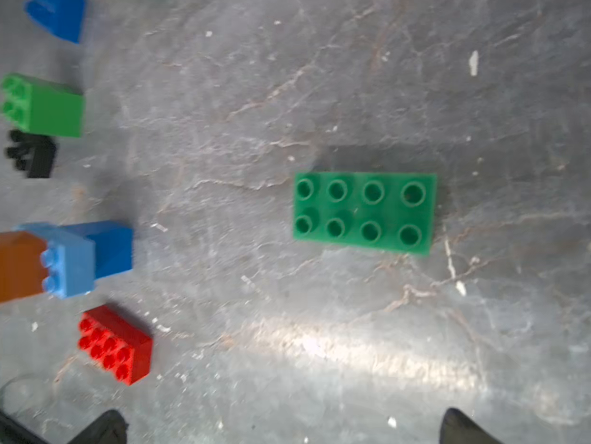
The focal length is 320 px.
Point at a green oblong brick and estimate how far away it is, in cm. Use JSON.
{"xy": [365, 213], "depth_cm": 14.4}
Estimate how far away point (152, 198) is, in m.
0.234
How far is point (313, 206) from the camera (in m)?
0.154
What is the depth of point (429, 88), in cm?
14.2
